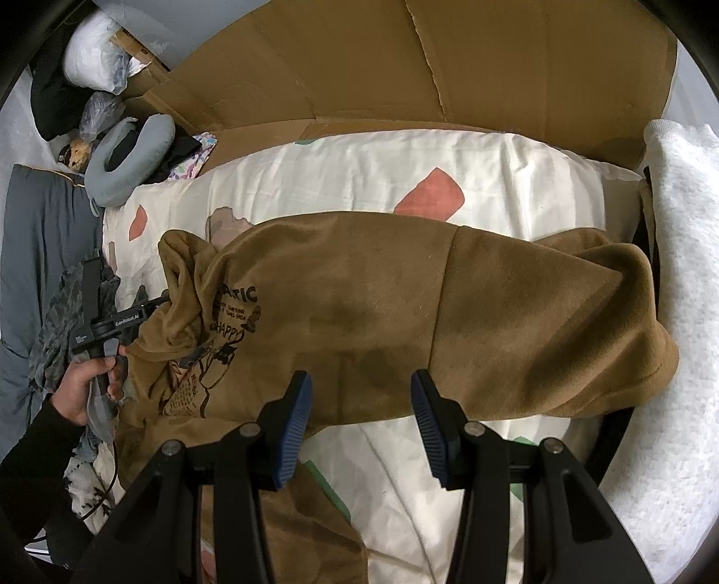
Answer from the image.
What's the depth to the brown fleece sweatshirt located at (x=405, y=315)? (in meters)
0.174 meters.
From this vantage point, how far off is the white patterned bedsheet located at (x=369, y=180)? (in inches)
10.3 inches.
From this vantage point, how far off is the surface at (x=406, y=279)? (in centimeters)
17.5 centimeters.
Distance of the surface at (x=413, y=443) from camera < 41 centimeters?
Yes.
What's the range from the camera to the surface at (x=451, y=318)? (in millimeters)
161 millimeters.
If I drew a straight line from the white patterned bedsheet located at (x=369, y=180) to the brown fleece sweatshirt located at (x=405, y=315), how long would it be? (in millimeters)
161 millimeters.
